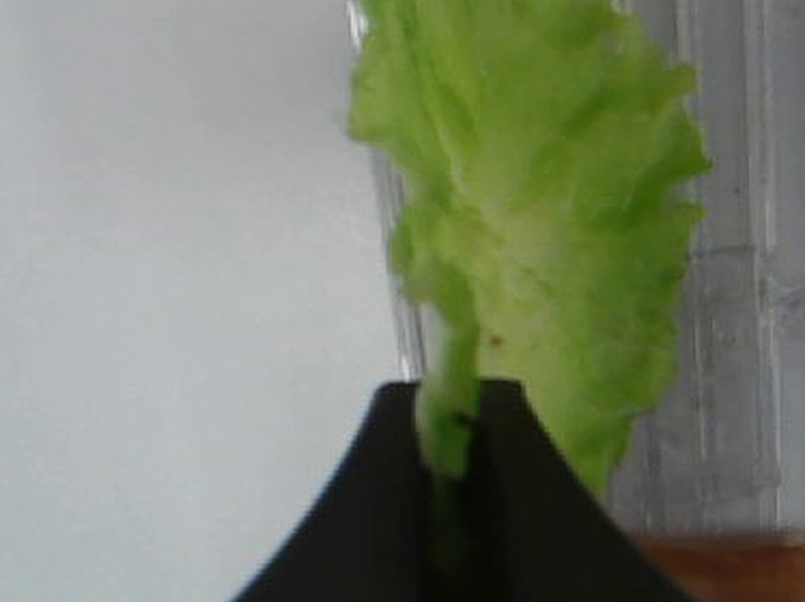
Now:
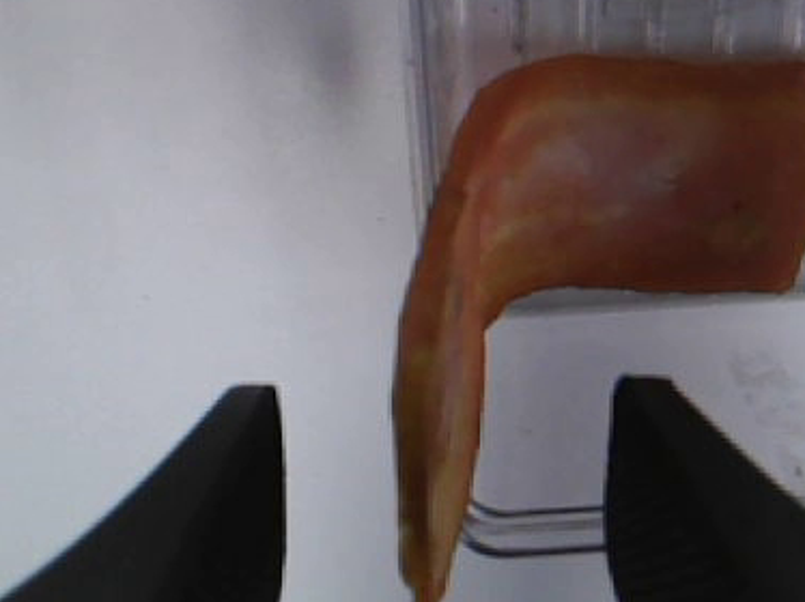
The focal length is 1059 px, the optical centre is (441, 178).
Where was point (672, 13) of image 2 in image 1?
[666, 507]
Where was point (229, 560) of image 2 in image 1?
on the gripper
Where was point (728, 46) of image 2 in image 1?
[716, 531]
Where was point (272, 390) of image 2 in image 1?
on the gripper
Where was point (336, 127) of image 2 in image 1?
hidden
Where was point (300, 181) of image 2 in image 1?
out of view
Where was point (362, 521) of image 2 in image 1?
out of view
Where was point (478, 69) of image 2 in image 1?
hidden
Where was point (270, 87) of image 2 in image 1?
hidden
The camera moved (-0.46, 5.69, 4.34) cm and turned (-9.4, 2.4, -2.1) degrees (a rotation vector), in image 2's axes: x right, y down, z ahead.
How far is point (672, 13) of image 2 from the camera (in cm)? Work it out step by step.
Match in image 1: (666, 507)
Lens distortion: small
Corrected for the turn = (666, 507) rotated by (9.4, -2.4, 2.1) degrees = (604, 329)
Parallax in y = 329 - 13 = 316 px
Pixels from centre = 329 - 178 = 151 px
Depth = (focal length · move down - pixels from centre · move ahead) / parallax = (1059 · 5.69 - 151 · 4.34) / 316 = (6025.71 - 655.34) / 316 = 5370.37 / 316 = 17.0 cm
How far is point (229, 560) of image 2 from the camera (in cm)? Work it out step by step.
Match in image 1: it moves with the camera, so can't triangulate
Estimated depth ≈ 9.4 cm
